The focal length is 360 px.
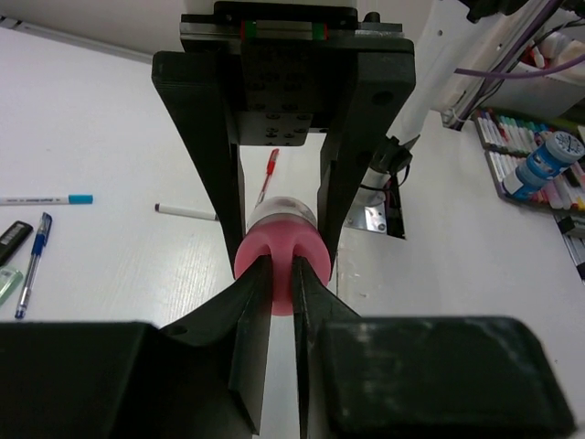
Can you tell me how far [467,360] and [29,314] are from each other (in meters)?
0.54

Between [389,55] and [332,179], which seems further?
[332,179]

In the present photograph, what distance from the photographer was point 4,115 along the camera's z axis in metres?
0.58

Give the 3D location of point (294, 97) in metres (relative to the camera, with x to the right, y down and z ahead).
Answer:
(-0.001, -0.053, 0.156)

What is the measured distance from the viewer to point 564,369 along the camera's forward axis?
576 mm

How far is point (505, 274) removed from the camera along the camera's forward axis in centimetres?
65.8

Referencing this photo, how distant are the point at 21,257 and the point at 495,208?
2.750ft

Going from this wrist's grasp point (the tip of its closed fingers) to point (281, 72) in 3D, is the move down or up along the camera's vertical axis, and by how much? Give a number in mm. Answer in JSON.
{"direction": "up", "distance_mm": 75}

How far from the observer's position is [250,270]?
0.407 ft

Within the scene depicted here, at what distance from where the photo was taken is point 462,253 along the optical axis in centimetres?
66.0

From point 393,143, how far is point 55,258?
1.630 feet

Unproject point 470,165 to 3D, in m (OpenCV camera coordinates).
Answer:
(0.398, -0.125, 0.814)

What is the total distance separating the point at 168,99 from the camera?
0.13m

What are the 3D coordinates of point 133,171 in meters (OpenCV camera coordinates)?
(-0.265, -0.079, 0.582)

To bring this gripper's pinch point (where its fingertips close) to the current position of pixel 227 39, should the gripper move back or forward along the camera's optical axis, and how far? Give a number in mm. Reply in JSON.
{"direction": "back", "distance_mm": 24}

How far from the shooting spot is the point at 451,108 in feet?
2.87

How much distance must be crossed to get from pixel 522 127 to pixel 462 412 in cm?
111.5

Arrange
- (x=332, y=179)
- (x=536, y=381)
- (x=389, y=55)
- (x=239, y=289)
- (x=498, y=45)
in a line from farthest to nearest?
(x=498, y=45), (x=332, y=179), (x=389, y=55), (x=239, y=289), (x=536, y=381)

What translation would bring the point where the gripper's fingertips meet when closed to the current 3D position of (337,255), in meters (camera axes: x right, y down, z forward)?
(0.075, 0.040, 0.440)

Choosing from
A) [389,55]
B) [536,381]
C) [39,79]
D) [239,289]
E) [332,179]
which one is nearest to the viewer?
[536,381]

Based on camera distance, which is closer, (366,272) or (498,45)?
(366,272)

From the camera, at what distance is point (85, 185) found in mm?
546

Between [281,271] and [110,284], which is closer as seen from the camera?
[281,271]

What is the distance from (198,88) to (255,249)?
67 mm

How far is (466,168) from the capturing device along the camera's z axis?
804 millimetres

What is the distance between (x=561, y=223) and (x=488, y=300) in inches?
12.64

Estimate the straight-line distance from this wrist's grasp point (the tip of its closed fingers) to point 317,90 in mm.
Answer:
75
